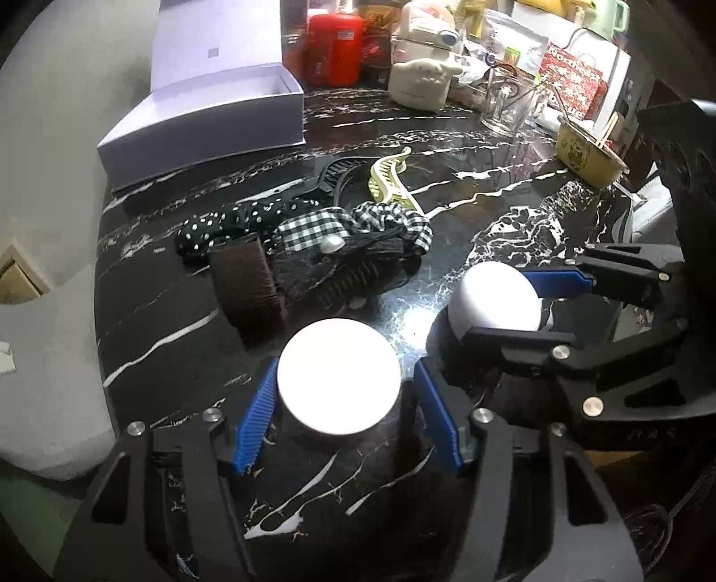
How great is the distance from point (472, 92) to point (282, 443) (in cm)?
60.5

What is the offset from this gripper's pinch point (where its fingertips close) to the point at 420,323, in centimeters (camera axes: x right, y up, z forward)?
(4.0, 1.5, 1.6)

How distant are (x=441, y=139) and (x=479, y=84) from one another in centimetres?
26.6

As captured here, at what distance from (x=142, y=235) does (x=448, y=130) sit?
38.7cm

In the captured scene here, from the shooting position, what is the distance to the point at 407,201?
6.99 inches

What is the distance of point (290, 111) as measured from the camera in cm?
22.0

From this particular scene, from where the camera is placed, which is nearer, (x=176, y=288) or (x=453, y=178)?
(x=176, y=288)

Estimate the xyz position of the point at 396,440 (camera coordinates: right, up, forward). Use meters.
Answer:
(0.022, -0.070, 0.109)

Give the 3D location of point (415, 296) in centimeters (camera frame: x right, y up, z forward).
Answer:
(3.9, -0.5, 15.6)

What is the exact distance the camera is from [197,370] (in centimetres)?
11.9

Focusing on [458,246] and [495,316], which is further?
[458,246]

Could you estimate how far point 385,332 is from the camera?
142 millimetres

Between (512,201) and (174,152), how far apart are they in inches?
13.51

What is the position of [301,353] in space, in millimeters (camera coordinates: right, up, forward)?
(-19, -27, 108)

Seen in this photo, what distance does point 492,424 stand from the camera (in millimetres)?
67

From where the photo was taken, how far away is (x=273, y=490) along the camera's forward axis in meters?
0.091

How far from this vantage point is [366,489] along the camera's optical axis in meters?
0.095

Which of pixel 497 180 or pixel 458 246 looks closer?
pixel 458 246

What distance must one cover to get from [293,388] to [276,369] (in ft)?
0.045

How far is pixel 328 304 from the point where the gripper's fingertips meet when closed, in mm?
31

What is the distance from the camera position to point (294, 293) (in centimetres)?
12.5

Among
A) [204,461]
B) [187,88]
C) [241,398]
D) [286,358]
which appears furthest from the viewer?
[187,88]

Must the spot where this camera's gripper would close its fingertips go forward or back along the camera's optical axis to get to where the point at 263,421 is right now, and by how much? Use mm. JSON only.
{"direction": "back", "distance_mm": 43}

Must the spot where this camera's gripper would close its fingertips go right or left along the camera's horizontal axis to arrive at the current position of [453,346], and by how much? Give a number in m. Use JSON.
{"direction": "right", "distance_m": 0.057}

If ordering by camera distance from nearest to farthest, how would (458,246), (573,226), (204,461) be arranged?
(204,461) → (458,246) → (573,226)

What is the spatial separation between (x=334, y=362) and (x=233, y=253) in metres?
0.062

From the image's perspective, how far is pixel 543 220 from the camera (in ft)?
0.735
